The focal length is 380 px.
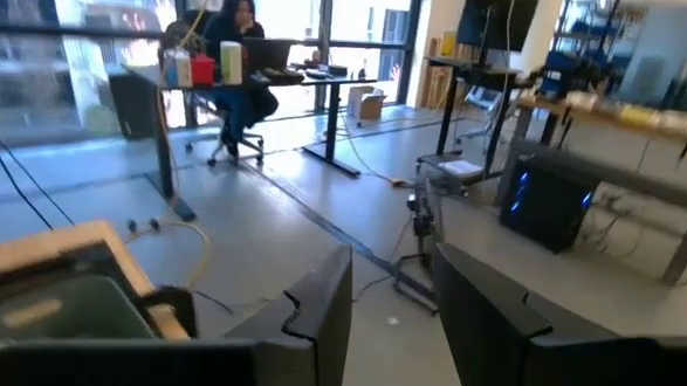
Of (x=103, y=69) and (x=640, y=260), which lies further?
(x=103, y=69)

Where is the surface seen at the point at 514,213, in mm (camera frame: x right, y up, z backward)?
(1192, -143, -2568)

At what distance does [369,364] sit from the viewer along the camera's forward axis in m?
1.480

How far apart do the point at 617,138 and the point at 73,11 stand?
4167mm

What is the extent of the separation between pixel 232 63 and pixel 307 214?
1.015 m

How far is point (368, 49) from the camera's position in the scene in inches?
183.52

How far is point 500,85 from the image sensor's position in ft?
8.799

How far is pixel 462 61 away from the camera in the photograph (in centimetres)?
279.7

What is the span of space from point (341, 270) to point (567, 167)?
263.9 cm

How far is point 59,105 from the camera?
10.075 ft

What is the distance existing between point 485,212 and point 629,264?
37.56 inches

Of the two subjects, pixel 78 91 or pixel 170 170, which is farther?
pixel 78 91

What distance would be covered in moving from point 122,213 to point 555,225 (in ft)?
8.806

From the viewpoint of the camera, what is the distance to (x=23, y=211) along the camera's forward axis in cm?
225.6

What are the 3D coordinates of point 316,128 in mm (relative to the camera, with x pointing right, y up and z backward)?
(-283, 702, -4105)

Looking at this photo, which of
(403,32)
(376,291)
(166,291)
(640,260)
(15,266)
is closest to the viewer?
(166,291)

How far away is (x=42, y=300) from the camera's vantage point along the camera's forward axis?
42.8 cm

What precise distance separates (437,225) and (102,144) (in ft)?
9.647

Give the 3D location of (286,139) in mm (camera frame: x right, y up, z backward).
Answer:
(-545, 513, -3671)

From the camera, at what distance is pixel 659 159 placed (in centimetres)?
244.1

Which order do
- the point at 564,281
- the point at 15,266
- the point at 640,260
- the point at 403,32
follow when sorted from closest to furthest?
the point at 15,266, the point at 564,281, the point at 640,260, the point at 403,32

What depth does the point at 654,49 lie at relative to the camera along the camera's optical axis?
296.8 centimetres

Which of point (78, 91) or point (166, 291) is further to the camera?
point (78, 91)
